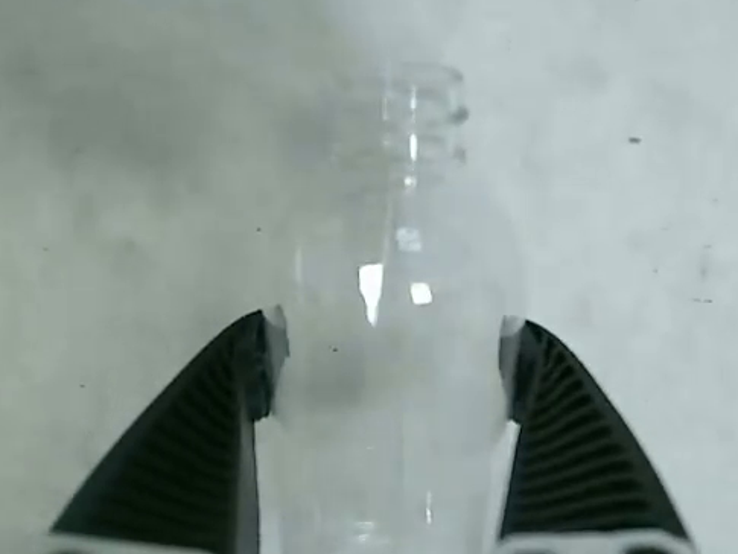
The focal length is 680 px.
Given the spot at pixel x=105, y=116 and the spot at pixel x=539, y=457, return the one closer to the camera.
The spot at pixel x=539, y=457
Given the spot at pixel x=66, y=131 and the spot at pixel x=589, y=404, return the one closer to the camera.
The spot at pixel x=589, y=404
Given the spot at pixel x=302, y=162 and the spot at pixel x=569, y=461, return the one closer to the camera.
The spot at pixel x=569, y=461
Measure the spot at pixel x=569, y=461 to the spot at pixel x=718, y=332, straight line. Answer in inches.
4 in
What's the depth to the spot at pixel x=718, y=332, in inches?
7 in
